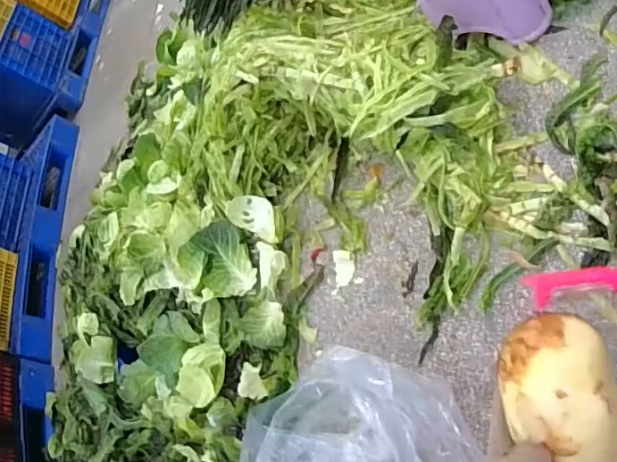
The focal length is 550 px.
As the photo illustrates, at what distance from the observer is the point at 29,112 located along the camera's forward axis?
9.097 ft

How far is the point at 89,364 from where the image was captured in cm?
146.9

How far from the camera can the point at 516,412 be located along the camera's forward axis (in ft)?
1.013

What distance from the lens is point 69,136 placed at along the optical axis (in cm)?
246.2

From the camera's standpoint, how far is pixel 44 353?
2061mm

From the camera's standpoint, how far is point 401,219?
1.008 metres

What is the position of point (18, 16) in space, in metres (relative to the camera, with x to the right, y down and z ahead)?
(-1.674, -1.067, 2.572)

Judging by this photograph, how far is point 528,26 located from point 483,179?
305 millimetres

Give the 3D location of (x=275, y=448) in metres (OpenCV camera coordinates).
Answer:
(-0.072, 0.373, 0.892)

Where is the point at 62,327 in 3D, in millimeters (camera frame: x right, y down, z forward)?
(-873, 356, 1773)

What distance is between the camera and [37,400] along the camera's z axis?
187.8 cm

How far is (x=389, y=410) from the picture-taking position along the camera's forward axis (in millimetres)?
852

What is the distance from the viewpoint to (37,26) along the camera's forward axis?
2.718 meters
